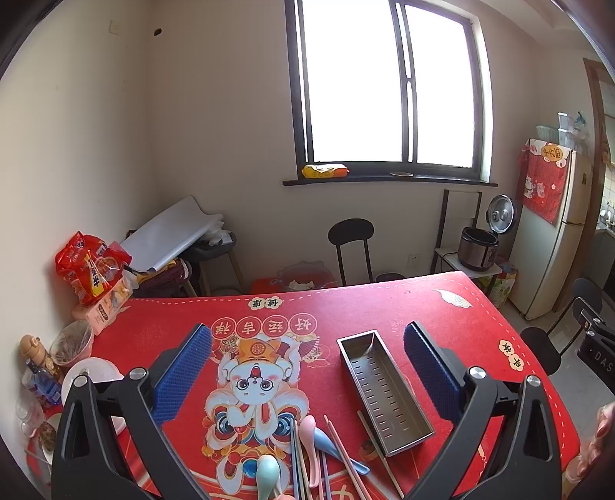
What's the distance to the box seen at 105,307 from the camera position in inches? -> I'd say 23.2 inches.
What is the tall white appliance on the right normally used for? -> It is normally used to keep food and drinks cold.
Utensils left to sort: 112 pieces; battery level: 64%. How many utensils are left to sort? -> There are 112 pieces left to sort.
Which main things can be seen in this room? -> There is a table with a red printed cover, a metal tray, spoons, chopsticks, chairs, a window, a cooker and a fridge.
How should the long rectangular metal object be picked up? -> Grip it firmly by its rim.
